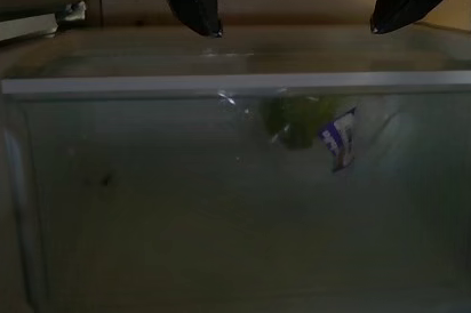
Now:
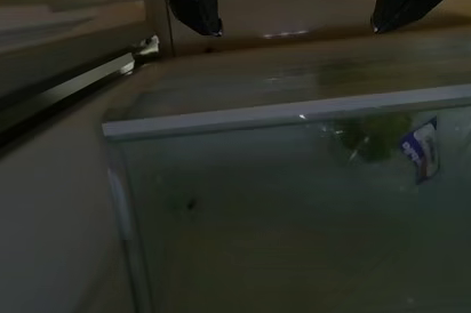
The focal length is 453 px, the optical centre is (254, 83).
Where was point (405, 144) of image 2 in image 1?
[325, 133]
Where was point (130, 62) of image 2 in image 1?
[53, 27]
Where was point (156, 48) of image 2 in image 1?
[82, 15]
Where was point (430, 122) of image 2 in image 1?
[350, 112]
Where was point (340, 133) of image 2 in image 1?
[264, 115]
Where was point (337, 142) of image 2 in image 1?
[260, 125]
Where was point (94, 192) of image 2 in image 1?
out of view
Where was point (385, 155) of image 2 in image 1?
[306, 143]
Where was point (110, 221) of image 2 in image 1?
[2, 186]
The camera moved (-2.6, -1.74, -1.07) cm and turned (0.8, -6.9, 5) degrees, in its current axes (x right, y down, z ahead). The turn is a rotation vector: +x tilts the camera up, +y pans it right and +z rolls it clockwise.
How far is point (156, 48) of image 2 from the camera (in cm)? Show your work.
In image 1: (82, 15)
Lens distortion: small
With the camera's turn undone = (82, 15) rotated by (-0.8, 6.9, -5) degrees = (137, 36)
Parallax in x = 137 - 156 = -19 px
Pixels from centre = 137 - 254 = -117 px
Depth = (focal length × move right - pixels from centre × move ahead) / parallax = (453 × (-2.6) - (-117) × (-1.07)) / (-19) = (-1177.8 - 125.19) / (-19) = -1302.99 / (-19) = 68.6 cm
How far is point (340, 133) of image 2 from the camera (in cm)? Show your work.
In image 1: (264, 115)
Lens distortion: small
With the camera's turn undone = (264, 115) rotated by (-0.8, 6.9, -5) degrees = (322, 118)
Parallax in x = 322 - 340 = -18 px
Pixels from centre = 322 - 254 = 68 px
Depth = (focal length × move right - pixels from centre × move ahead) / parallax = (453 × (-2.6) - 68 × (-1.07)) / (-18) = (-1177.8 - (-72.76)) / (-18) = -1105.04 / (-18) = 61.4 cm
